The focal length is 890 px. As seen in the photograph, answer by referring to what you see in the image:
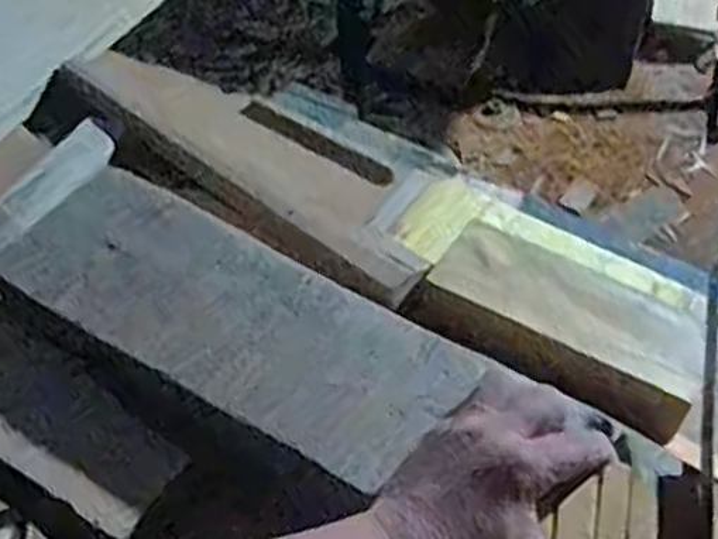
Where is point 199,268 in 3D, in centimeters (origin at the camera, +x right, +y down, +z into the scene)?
(-10.0, 0.0, 55.8)

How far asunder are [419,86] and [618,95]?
0.440 metres

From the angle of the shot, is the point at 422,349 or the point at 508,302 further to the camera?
the point at 508,302

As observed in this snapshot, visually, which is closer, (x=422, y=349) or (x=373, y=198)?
(x=422, y=349)

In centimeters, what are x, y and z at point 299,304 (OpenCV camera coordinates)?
(-3.6, 2.1, 54.2)

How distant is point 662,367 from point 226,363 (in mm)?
268

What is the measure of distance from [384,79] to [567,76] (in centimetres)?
41.1

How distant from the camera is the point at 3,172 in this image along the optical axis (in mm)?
741

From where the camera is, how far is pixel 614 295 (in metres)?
0.571

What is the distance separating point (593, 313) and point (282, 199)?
0.240 metres

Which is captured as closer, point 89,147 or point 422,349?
point 422,349

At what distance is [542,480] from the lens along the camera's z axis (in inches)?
16.09

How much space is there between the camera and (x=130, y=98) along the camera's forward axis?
2.762 ft

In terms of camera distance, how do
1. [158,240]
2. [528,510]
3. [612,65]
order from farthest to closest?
[612,65] > [158,240] > [528,510]

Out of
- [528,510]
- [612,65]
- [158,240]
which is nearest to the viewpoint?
[528,510]

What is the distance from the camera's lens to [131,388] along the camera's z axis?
524 millimetres

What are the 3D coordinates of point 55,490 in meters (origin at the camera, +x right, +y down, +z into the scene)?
(-0.173, 0.126, 0.508)

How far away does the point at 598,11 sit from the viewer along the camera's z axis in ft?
6.475

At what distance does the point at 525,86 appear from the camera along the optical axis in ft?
6.592

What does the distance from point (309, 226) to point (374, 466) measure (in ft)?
0.745

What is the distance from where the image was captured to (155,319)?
0.541 meters

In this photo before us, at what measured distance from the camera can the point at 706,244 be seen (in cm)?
163.6

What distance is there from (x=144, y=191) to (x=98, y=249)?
2.06 inches
